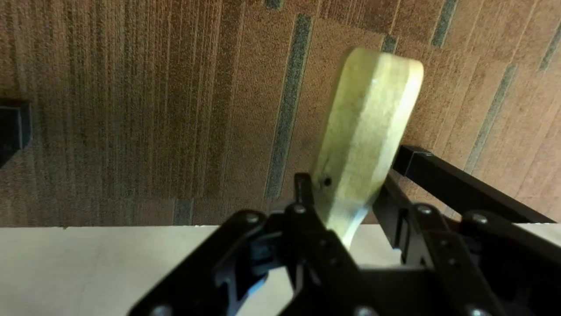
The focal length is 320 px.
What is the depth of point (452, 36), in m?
1.124
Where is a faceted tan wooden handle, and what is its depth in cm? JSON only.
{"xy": [377, 88], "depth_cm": 12.8}
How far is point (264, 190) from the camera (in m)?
1.127
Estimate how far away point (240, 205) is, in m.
1.122
